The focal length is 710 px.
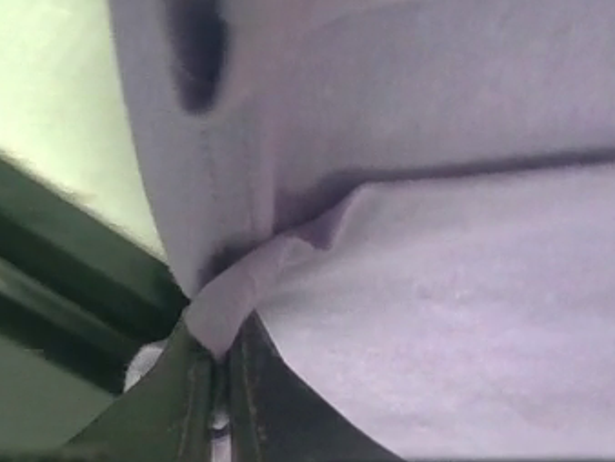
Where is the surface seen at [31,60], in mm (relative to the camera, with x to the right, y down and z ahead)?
(-52, -32, 128)

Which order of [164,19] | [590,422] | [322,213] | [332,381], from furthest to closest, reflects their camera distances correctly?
[590,422], [332,381], [322,213], [164,19]

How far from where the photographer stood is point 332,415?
0.089m

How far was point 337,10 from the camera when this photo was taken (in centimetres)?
12.8

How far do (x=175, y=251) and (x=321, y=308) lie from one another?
3.5 cm

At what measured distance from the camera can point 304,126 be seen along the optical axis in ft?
0.455

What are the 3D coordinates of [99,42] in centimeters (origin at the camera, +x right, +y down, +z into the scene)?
(-3.9, -3.5, 12.8)

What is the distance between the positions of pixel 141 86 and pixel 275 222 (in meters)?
0.039

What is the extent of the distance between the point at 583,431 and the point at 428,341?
68mm

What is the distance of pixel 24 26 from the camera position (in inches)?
4.89

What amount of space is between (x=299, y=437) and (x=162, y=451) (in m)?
0.016

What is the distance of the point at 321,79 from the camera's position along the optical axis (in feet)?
0.441

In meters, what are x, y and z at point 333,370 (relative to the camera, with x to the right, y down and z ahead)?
(0.006, 0.034, 0.174)

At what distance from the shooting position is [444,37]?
134 mm

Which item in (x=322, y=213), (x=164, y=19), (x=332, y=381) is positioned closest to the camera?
(x=164, y=19)

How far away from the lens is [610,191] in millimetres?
155

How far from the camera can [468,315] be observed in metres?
0.170

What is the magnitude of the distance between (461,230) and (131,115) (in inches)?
2.85

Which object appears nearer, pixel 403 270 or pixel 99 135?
pixel 99 135

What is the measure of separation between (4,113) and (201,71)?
0.040 metres

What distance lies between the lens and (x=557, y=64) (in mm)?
140

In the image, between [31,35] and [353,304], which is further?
[353,304]

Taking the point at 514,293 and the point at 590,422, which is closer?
the point at 514,293
